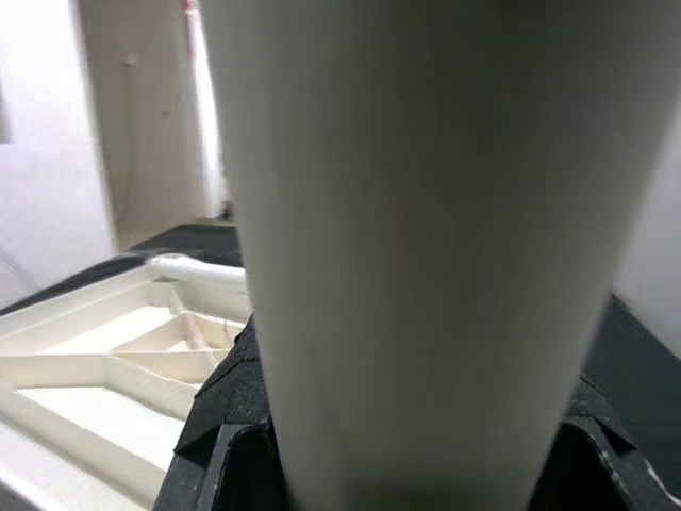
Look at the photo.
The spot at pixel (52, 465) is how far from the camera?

Approximately 9.7 inches.

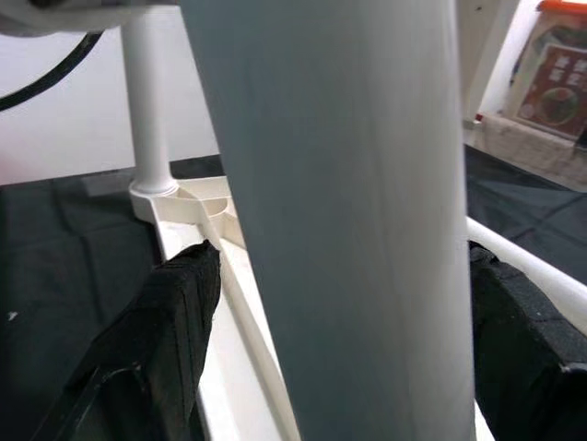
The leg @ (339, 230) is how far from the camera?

Approximately 2.1 inches.

